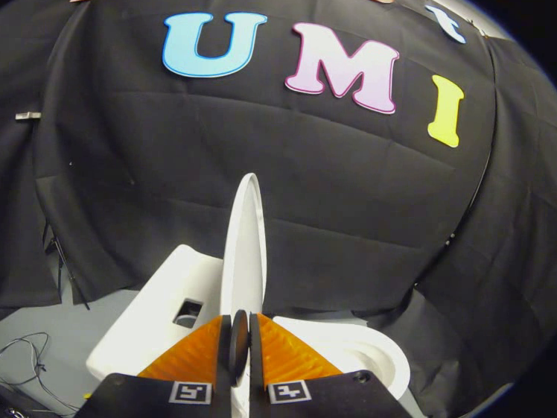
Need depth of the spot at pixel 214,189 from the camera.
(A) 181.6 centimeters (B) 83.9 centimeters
(B)
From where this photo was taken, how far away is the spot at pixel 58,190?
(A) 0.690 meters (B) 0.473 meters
(A)
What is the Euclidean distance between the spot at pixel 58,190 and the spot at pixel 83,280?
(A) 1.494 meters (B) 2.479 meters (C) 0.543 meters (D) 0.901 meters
(C)
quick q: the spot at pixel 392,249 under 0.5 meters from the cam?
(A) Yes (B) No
(B)
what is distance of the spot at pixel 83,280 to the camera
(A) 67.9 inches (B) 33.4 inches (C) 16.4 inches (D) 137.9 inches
(B)
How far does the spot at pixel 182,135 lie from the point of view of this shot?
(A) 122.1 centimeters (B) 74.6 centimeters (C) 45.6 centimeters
(B)
